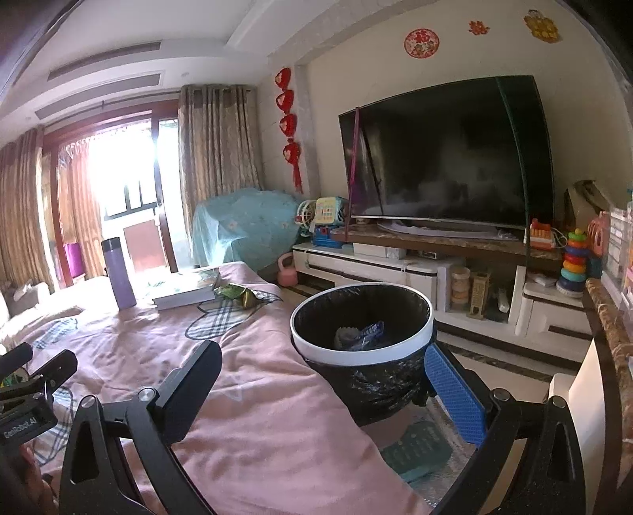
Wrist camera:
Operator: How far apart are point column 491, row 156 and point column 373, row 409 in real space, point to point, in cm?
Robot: My estimate is 110.1 centimetres.
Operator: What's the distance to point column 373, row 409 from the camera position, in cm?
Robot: I'd say 25.7 centimetres.
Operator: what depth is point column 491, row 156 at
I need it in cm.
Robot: Depth: 78.7 centimetres.
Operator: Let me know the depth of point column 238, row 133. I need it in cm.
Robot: The depth is 232.0 centimetres.
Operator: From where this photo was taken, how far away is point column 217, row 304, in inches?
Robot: Close to 18.7 inches.
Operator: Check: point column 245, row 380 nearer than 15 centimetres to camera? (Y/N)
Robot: N
